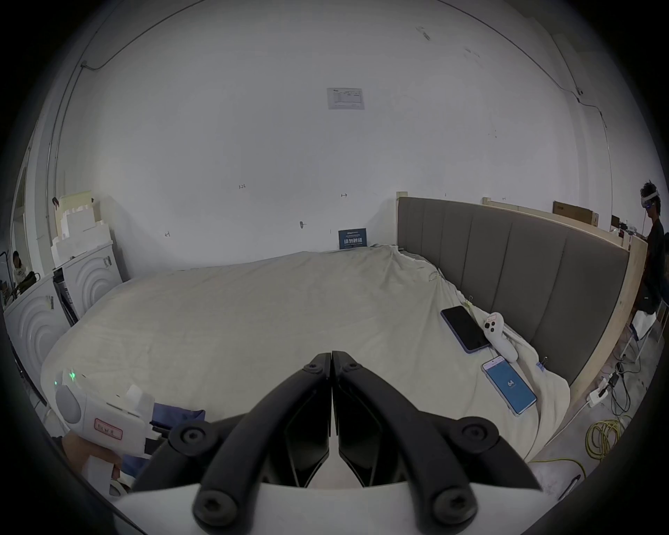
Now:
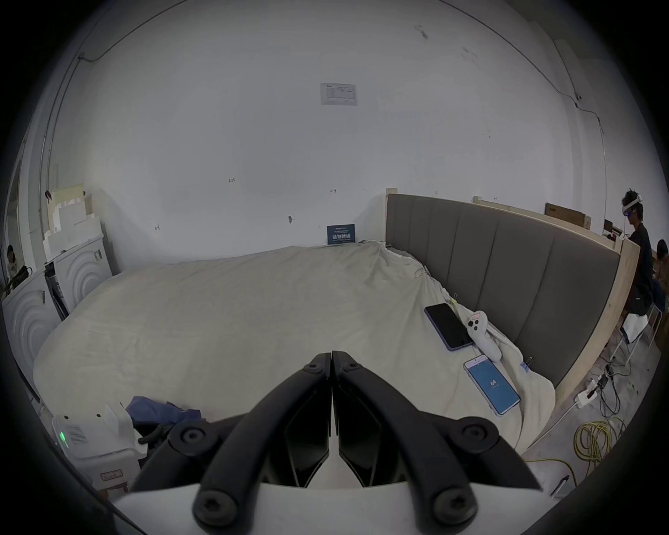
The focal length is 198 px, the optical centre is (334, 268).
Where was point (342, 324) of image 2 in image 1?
[359, 329]
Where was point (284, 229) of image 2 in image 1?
[294, 234]
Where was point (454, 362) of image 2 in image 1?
[472, 364]
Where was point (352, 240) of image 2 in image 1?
[364, 244]
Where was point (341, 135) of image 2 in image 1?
[350, 140]
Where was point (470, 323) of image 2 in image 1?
[487, 325]
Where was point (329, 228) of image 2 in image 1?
[341, 232]
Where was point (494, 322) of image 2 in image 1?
[510, 324]
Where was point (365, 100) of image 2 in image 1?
[372, 104]
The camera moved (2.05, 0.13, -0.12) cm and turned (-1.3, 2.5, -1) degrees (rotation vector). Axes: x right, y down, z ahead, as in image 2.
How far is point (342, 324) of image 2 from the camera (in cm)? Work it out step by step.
In image 1: (359, 329)
Lens distortion: small
Without the rotation = (359, 329) rotated by (1.3, -2.5, 1) degrees = (349, 324)
Parallax in x = 349 - 342 = 7 px, too small to triangulate
Depth ~ 50.1 cm
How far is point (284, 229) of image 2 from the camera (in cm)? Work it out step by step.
In image 1: (294, 234)
Lens distortion: small
Without the rotation = (294, 234) rotated by (1.3, -2.5, 1) degrees = (285, 228)
Parallax in x = 285 - 284 = 1 px, too small to triangulate
Depth ~ 117.0 cm
